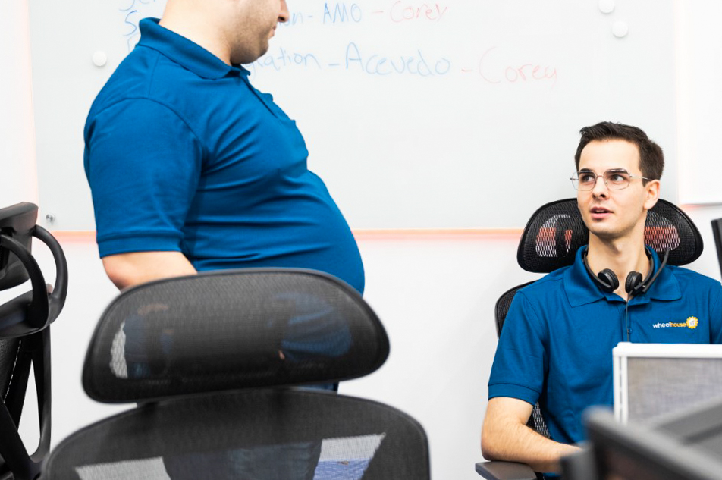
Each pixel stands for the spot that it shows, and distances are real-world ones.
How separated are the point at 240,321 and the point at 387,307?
1492 millimetres

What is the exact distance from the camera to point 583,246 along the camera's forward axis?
2.25 metres

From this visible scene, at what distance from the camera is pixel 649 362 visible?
131 centimetres

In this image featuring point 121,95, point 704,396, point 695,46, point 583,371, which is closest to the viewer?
point 704,396

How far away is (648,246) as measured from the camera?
2.27m

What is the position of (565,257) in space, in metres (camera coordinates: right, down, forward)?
(0.51, 0.04, 2.27)

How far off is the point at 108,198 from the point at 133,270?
13cm

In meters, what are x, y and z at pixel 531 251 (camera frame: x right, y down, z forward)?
(0.42, 0.03, 2.25)

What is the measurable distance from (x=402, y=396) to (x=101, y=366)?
1630mm

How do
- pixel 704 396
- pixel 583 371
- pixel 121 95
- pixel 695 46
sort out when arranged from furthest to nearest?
pixel 695 46, pixel 583 371, pixel 121 95, pixel 704 396

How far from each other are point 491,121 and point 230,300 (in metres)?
1.54

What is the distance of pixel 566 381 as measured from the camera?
2137 mm

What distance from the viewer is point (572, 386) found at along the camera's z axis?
7.00 ft

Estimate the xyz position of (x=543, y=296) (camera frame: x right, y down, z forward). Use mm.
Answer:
(437, 136, 2191)

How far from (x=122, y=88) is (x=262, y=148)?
27 cm

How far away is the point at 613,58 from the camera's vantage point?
2.56 m

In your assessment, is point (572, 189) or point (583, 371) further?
point (572, 189)

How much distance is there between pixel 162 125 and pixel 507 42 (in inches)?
51.6

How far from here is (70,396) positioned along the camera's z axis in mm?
2823

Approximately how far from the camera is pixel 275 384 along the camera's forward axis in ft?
4.20

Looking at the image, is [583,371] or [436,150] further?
[436,150]

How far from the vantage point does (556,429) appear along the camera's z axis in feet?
7.10

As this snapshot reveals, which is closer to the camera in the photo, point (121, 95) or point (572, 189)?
point (121, 95)
